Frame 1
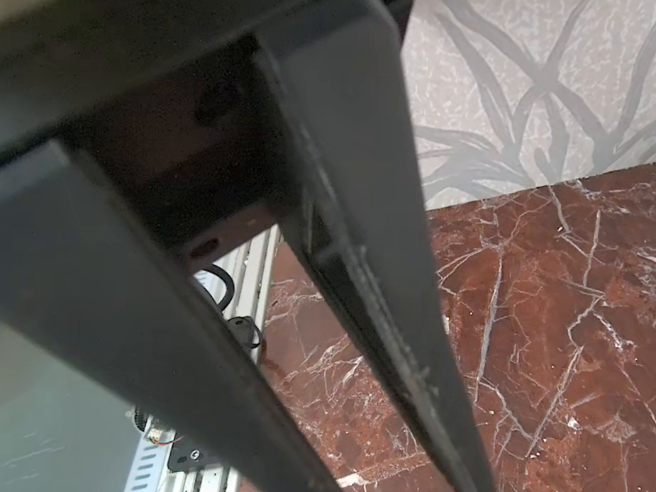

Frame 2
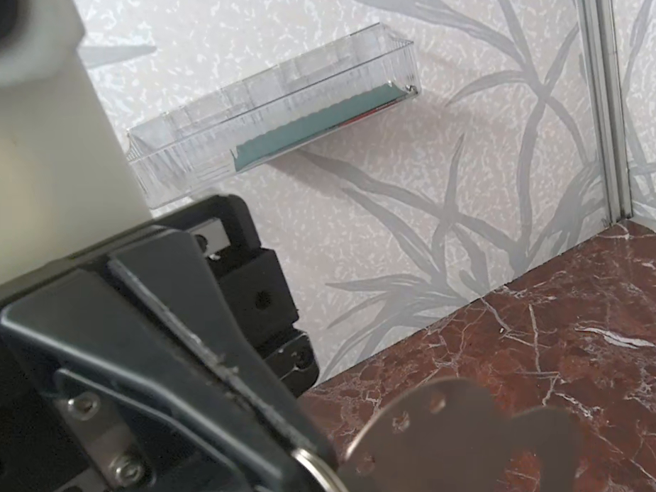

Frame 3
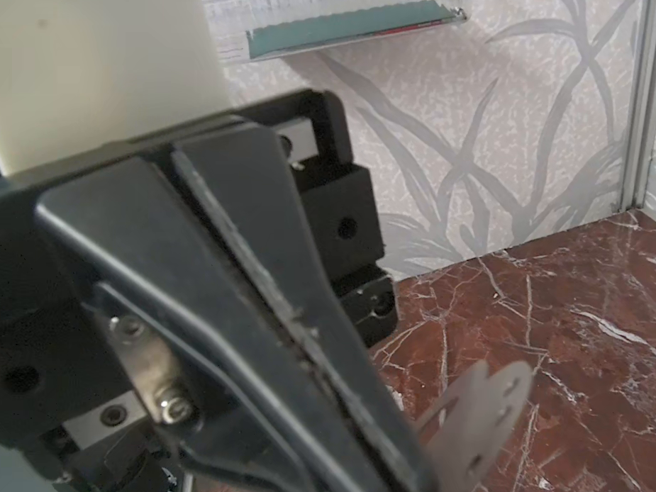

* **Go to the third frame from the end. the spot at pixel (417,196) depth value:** 0.076 metres
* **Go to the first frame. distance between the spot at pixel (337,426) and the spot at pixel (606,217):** 0.440 metres
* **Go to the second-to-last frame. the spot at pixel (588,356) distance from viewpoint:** 0.543 metres
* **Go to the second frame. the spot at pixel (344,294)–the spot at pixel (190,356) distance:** 0.690 metres
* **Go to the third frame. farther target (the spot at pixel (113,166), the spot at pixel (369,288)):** The spot at pixel (369,288)
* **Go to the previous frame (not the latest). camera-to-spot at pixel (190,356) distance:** 0.105 metres
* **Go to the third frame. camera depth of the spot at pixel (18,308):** 0.100 metres
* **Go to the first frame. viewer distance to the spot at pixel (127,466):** 0.551 metres
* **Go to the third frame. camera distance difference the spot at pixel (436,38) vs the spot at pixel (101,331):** 0.560 metres
